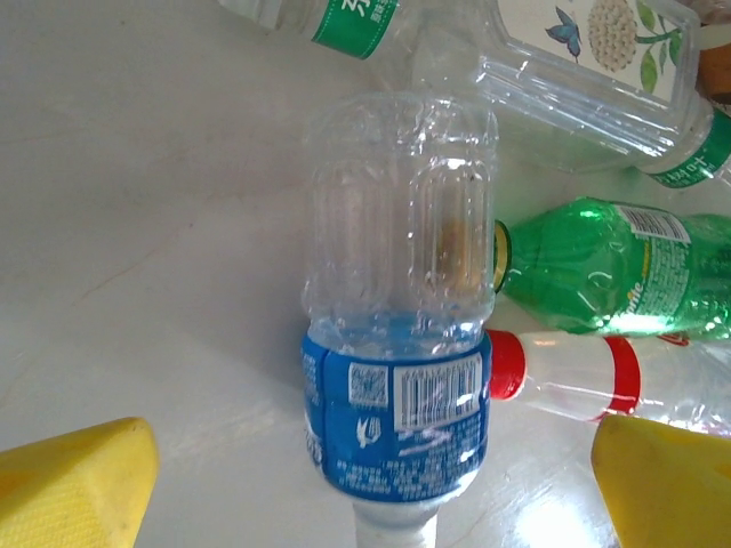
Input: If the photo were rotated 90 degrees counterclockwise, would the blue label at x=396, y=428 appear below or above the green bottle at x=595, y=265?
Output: Below.
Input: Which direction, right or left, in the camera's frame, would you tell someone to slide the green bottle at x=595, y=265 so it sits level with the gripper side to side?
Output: Left.
